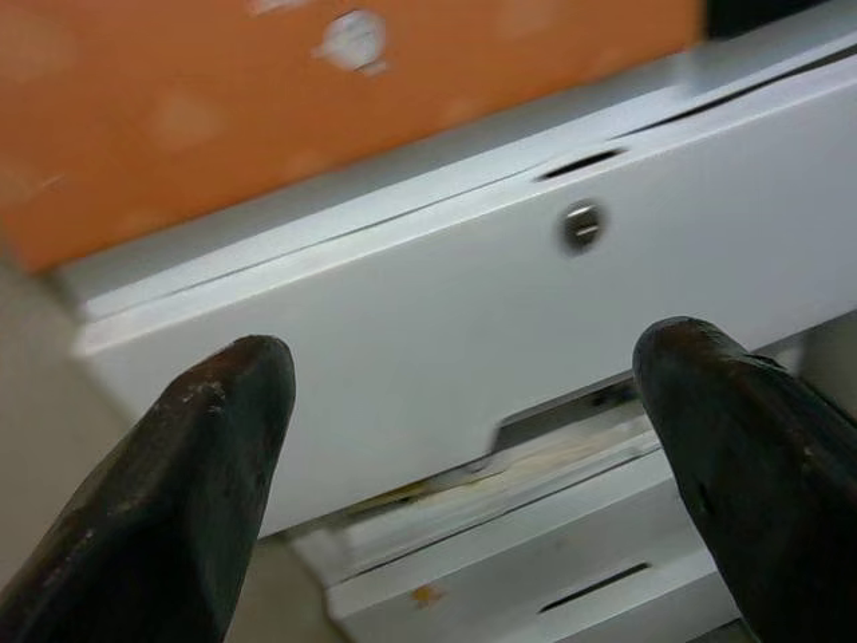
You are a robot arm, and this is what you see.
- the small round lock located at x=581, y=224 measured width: 2 cm.
